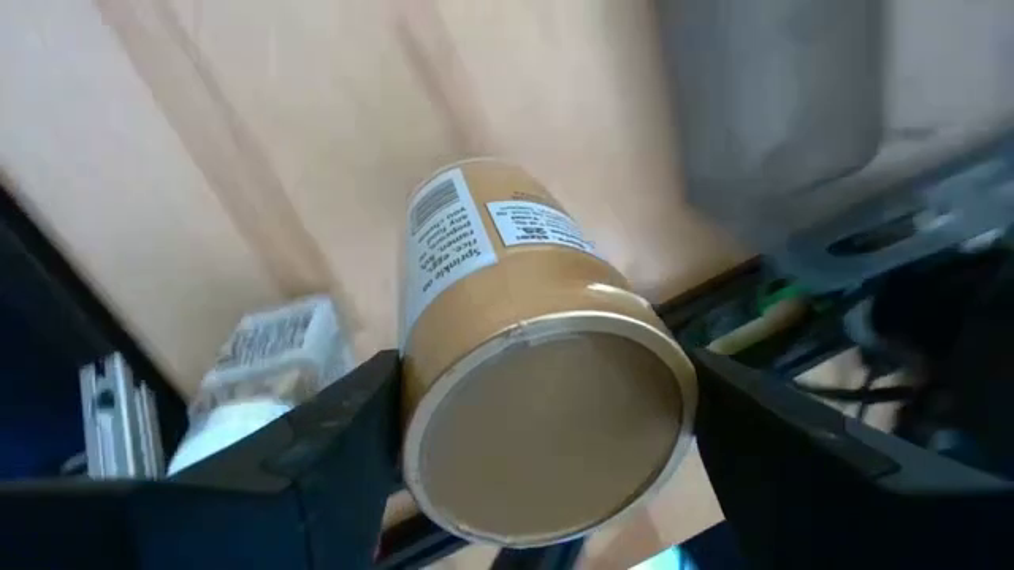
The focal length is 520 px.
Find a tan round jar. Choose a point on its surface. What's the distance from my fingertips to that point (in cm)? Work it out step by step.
Where the fingertips would meet: pixel (555, 376), depth ~ 10.9 cm
Tan round jar: pixel (550, 388), depth ~ 9.0 cm
Forward = object depth - fingertip depth = 9.0 - 10.9 = -1.9 cm
Right of the fingertips ~ -0.3 cm
Down from the fingertips ~ -0.1 cm
Distance = sqrt(forward**2 + right**2 + down**2) = sqrt((-1.9)**2 + (-0.3)**2 + (-0.1)**2) = 1.9 cm
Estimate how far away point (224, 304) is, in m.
0.241
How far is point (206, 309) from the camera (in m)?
0.240
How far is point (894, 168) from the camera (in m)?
0.281
